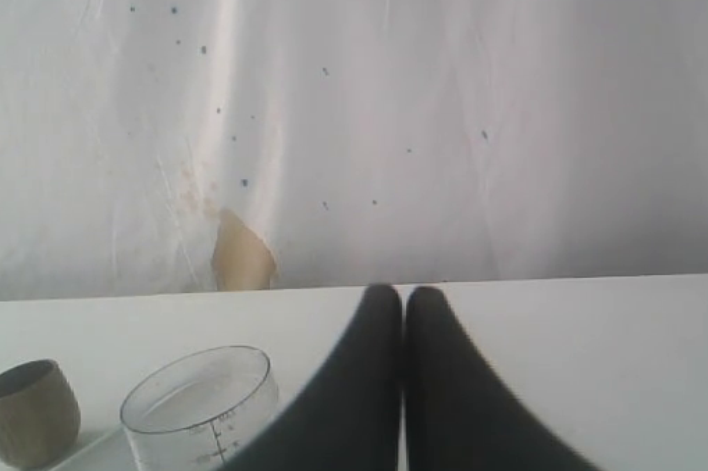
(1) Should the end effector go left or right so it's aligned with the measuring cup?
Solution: left
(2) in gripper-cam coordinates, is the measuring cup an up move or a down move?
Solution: down
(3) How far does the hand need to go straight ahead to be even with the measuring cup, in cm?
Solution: 28.4
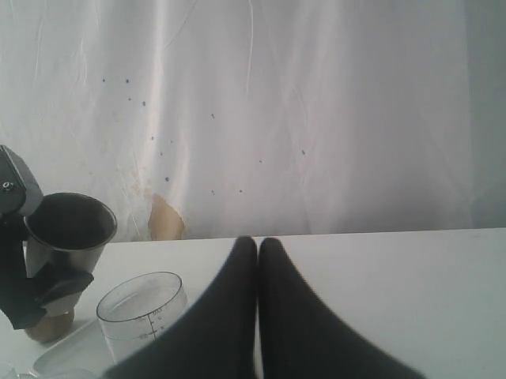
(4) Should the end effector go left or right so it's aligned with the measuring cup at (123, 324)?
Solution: left
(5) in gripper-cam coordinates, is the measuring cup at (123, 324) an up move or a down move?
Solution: down
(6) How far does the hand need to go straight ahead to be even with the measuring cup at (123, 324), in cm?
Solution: 23.3
